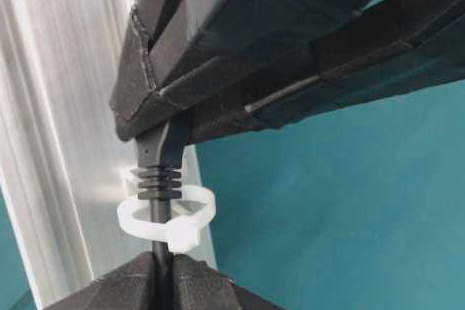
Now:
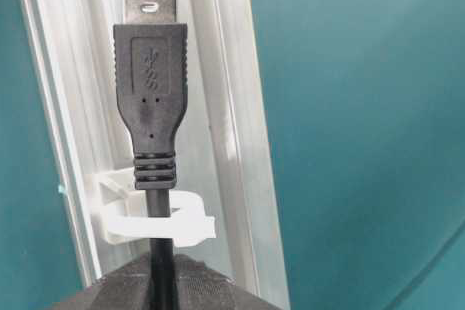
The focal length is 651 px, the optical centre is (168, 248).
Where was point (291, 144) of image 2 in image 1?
out of view
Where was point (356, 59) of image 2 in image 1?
out of view
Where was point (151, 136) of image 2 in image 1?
moved
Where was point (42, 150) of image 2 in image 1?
out of view
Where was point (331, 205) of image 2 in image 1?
out of view
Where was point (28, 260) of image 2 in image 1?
out of view
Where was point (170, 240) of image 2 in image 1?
moved
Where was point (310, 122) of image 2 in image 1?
out of view
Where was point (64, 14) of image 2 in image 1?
out of view
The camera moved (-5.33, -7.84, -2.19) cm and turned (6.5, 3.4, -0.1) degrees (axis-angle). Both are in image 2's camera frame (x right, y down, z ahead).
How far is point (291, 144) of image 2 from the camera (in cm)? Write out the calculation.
In image 1: out of view, so can't triangulate
Depth ≈ 22.9 cm
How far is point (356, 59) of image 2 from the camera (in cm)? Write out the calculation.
In image 1: out of view, so can't triangulate
Depth ≈ 23.1 cm
